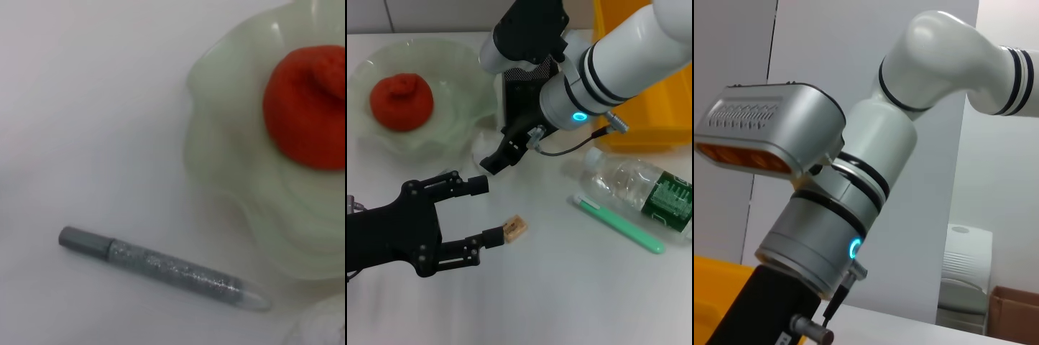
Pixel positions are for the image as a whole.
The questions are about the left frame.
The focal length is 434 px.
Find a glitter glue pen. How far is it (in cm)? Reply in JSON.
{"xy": [161, 266], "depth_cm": 24.6}
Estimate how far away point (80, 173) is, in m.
0.296
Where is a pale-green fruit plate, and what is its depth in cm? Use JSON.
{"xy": [232, 143], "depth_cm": 28.2}
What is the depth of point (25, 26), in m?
0.384
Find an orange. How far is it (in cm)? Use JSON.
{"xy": [331, 107], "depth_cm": 26.0}
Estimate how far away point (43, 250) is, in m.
0.265
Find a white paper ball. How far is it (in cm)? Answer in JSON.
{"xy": [333, 325], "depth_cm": 23.8}
